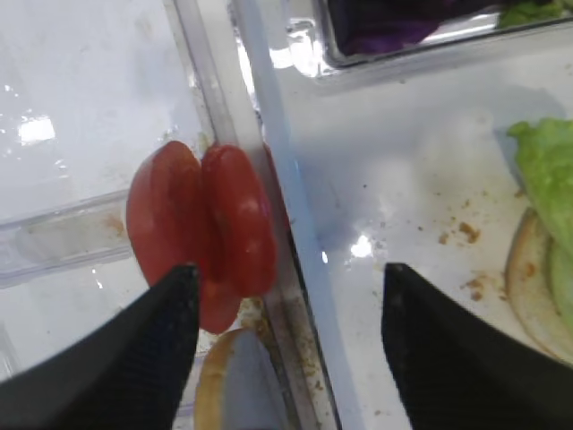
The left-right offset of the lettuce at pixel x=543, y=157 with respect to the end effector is 4.0 in to the right.
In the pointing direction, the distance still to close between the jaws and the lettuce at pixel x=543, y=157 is 2.6 in.
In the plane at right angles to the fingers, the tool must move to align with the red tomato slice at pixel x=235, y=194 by 0.8 in to the left and 0.5 in up.
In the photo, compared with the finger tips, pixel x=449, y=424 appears lower.
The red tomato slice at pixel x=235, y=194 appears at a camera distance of 6.3 in.
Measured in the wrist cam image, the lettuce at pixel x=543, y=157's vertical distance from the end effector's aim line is 0.8 in up.
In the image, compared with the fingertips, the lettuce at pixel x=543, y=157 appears higher.
